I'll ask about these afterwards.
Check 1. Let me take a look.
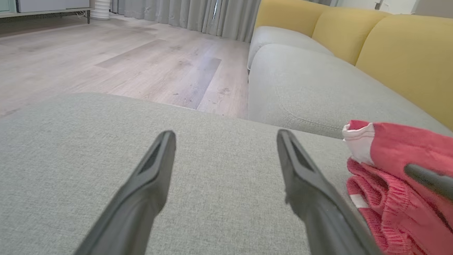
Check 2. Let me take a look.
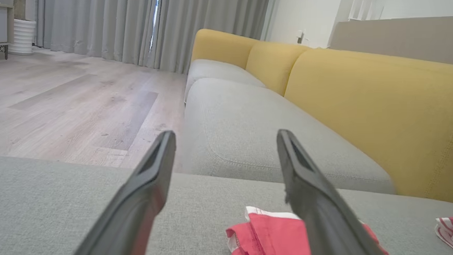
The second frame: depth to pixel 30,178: 33.7 cm
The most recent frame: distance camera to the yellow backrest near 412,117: 74.1 cm
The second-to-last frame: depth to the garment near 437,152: 23.0 cm
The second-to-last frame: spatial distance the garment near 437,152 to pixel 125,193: 27.1 cm
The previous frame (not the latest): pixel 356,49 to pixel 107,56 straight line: 166.0 cm
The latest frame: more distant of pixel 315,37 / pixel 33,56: pixel 33,56
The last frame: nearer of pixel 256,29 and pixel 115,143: pixel 115,143
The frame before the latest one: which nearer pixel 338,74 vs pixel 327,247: pixel 327,247
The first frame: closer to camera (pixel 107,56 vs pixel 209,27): pixel 107,56
